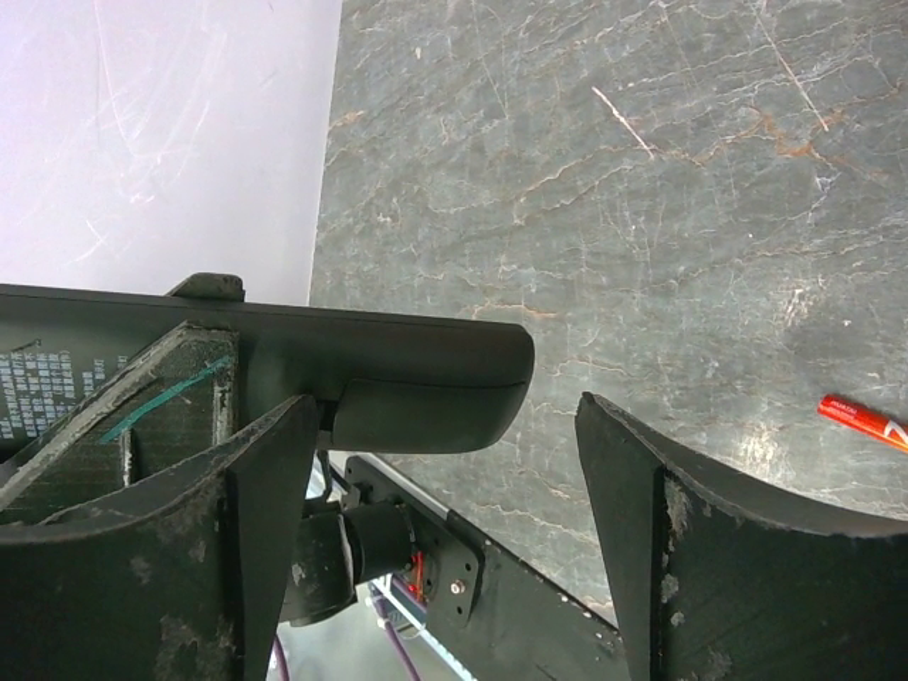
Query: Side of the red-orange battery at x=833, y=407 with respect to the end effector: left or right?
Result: Right.
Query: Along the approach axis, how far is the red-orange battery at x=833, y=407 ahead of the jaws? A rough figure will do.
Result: Around 0.05 m.
